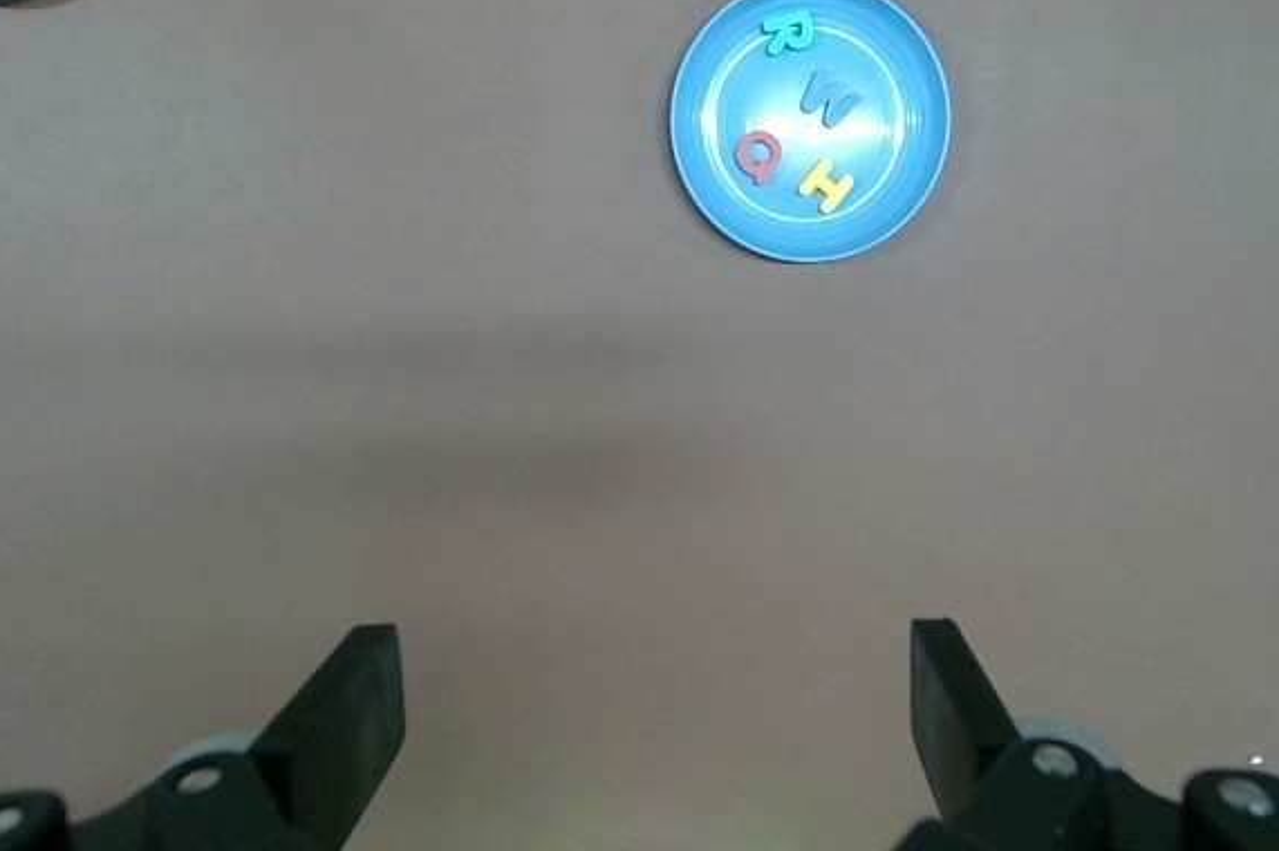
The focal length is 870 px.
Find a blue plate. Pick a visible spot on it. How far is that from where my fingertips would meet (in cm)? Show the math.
Where the fingertips would meet: pixel (657, 632), depth ≈ 16.4 cm
Blue plate: pixel (811, 90), depth ≈ 62.3 cm
Forward = object depth - fingertip depth = 62.3 - 16.4 = 45.9 cm
Right of the fingertips ≈ 8.1 cm
Down from the fingertips ≈ -22.3 cm
Total distance = √(forward² + right² + down²) = √(45.9² + 8.1² + (-22.3)²) = 51.7 cm
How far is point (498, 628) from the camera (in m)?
0.68
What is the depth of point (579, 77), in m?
0.62
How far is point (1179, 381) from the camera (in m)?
0.66
